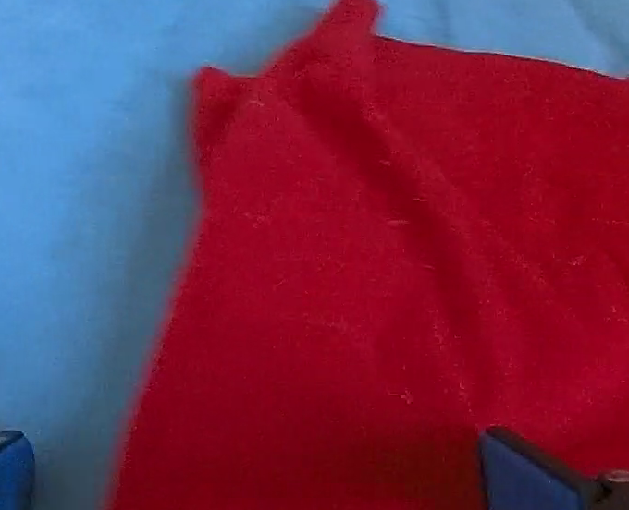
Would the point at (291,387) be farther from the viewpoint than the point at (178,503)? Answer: Yep.
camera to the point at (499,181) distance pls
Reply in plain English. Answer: Somewhere near 9.0 inches.
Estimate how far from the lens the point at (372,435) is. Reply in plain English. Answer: 5.9 inches from the camera.
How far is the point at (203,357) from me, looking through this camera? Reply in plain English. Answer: Maybe 6.1 inches.
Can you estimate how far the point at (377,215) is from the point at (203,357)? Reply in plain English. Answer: The distance is about 2.9 inches.
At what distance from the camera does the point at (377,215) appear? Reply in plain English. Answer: Estimated at 7.9 inches.
